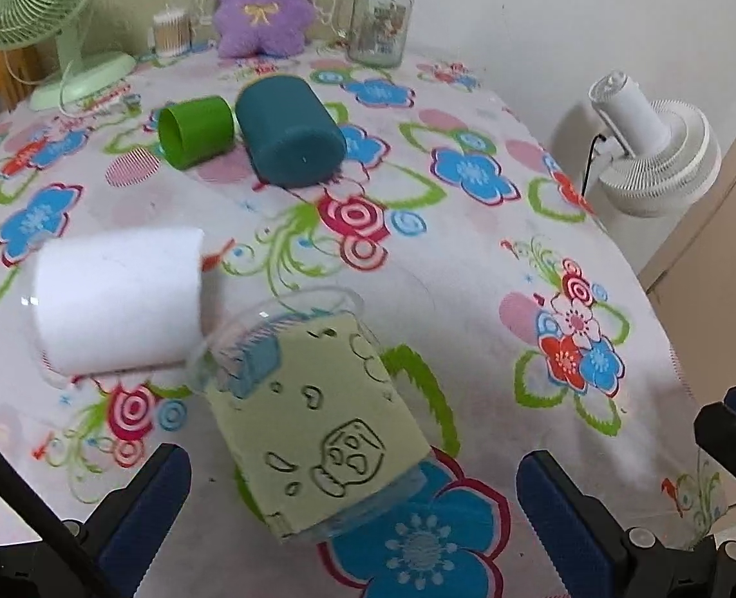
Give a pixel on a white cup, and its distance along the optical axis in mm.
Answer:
[119,299], 138 mm

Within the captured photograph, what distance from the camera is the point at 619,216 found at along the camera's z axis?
3.157 ft

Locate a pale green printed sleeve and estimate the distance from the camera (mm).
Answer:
(309,411), 113 mm

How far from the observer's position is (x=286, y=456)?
0.109 m

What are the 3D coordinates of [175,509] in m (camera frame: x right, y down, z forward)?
(-0.053, 0.057, 0.089)

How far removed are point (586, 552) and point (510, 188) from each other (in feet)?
1.032

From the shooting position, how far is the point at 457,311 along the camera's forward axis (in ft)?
0.750

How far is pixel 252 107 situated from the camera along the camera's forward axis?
0.266 meters

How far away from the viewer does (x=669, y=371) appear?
0.755ft

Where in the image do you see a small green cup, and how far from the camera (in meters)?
(194, 131), 0.258 meters

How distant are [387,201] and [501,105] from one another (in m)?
0.305

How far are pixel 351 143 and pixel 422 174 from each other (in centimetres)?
7.1

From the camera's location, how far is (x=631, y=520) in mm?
159

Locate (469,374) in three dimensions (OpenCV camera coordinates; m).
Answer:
(0.054, 0.040, 0.203)

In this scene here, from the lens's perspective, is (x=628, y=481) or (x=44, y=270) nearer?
(x=44, y=270)

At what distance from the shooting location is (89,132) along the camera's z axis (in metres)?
0.317

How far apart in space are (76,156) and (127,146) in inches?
2.29

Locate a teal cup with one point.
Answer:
(290, 134)

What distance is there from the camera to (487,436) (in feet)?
0.600

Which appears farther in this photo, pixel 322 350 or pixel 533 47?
pixel 533 47

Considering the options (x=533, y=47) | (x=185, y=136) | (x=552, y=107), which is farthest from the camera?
(x=552, y=107)
